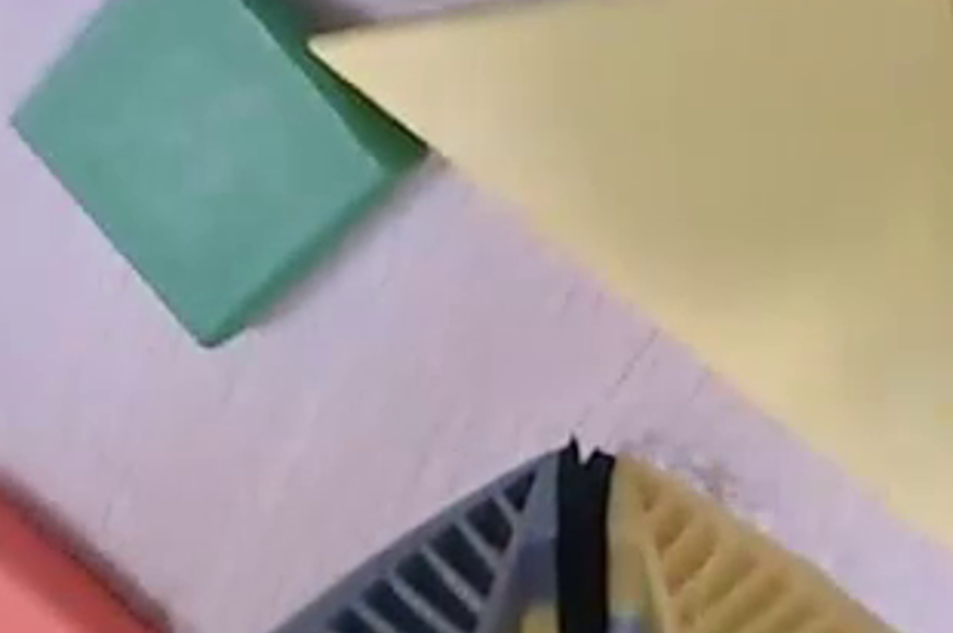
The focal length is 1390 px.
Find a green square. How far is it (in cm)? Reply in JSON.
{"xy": [198, 121], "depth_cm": 15.7}
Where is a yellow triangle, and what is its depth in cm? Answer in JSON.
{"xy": [770, 201], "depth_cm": 14.8}
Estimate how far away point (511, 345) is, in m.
0.16
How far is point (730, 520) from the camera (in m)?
0.12
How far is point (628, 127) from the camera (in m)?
0.15
